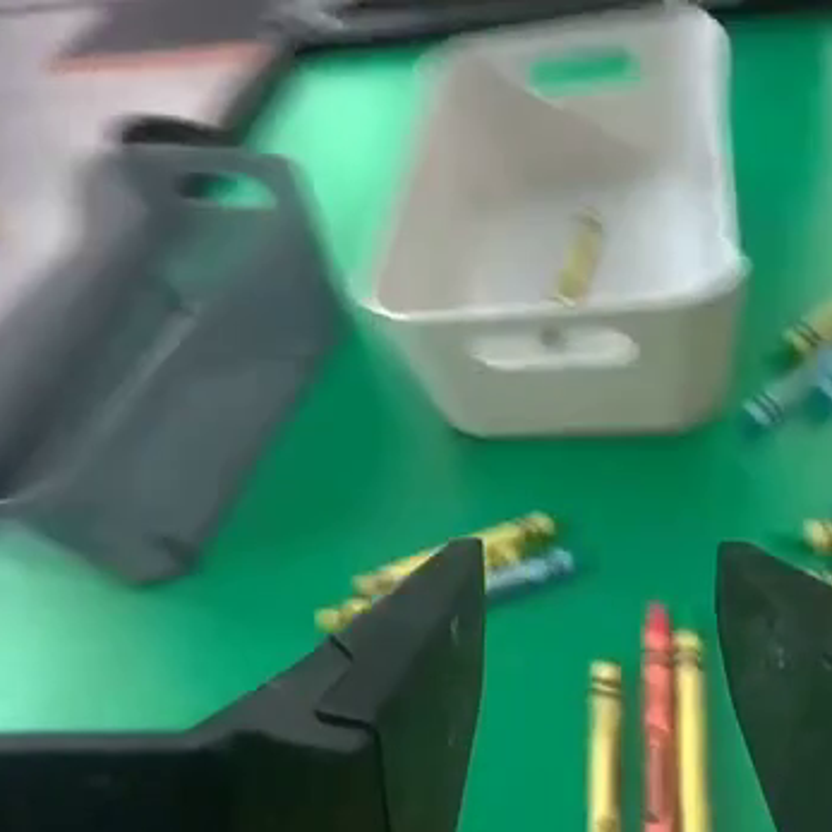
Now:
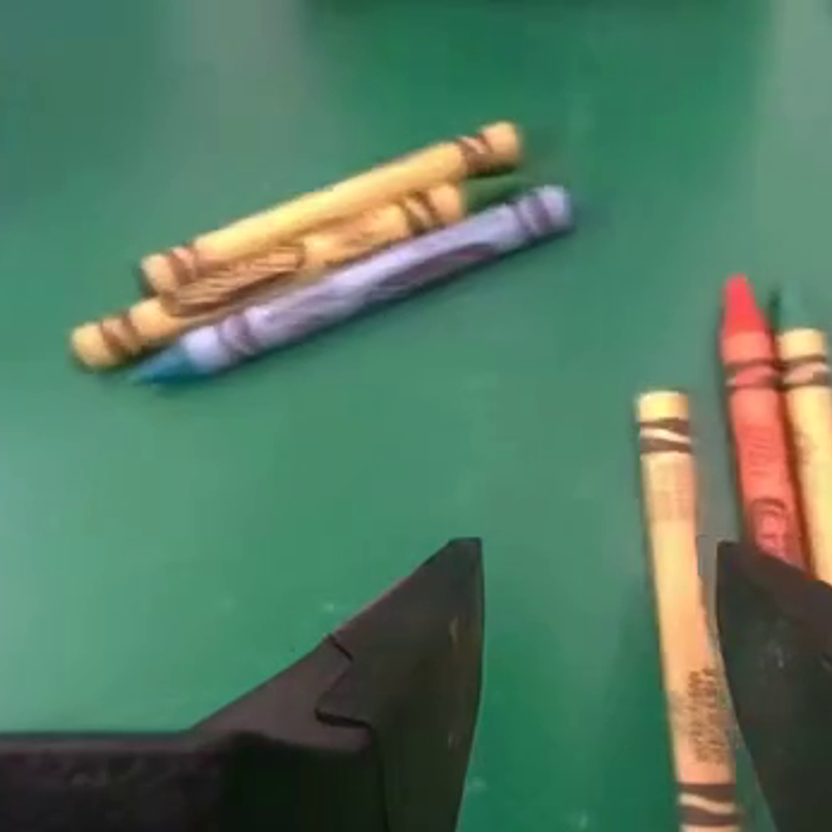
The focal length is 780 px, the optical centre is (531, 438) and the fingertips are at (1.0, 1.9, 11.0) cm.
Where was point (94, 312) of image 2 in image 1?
[326, 602]
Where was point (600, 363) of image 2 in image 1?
[577, 646]
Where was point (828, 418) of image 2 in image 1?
[696, 686]
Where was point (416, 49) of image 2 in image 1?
[506, 467]
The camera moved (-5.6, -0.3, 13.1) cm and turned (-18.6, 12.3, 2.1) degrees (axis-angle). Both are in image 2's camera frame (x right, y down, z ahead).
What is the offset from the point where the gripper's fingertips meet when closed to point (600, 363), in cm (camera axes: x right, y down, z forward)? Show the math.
Same point in image 1: (577, 646)
Lens distortion: small
Corrected for the turn = (577, 646) rotated by (18.6, -12.3, -2.1) degrees = (411, 389)
Shift in x = 411 - 600 = -189 px
Pixels from centre = 411 - 531 = -120 px
Depth = (focal length · move right - pixels from centre · move ahead) / shift = (780 · (-5.6) - (-120) · 13.1) / (-189) = (-4368 - (-1572)) / (-189) = -2796 / (-189) = 14.8 cm
Right of the camera = (x - centre x) · depth / focal length = (600 - 531) · 14.8 / 780 = 1.3 cm
Down from the camera = (y - centre y) · depth / focal length = (363 - 438) · 14.8 / 780 = -1.4 cm
From the fingertips = (right, down, depth) - fingertips = (1.3, -1.4, 14.8) - (1.0, 1.9, 11.0) = (0.3, -3.3, 3.8) cm
Is that point where the fingertips would close? no
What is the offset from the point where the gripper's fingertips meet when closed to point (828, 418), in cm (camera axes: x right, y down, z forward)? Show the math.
Same point in image 1: (696, 686)
Lens distortion: small
Corrected for the turn = (696, 686) rotated by (18.6, -12.3, -2.1) degrees = (525, 419)
Shift in x = 525 - 828 = -303 px
Pixels from centre = 525 - 531 = -6 px
Depth = (focal length · move right - pixels from centre · move ahead) / shift = (780 · (-5.6) - (-6) · 13.1) / (-303) = (-4368 - (-78.6)) / (-303) = -4289.4 / (-303) = 14.2 cm
Right of the camera = (x - centre x) · depth / focal length = (828 - 531) · 14.2 / 780 = 5.4 cm
Down from the camera = (y - centre y) · depth / focal length = (418 - 438) · 14.2 / 780 = -0.4 cm
From the fingertips = (right, down, depth) - fingertips = (5.4, -0.4, 14.2) - (1.0, 1.9, 11.0) = (4.4, -2.3, 3.2) cm
Is that point where the fingertips would close? no
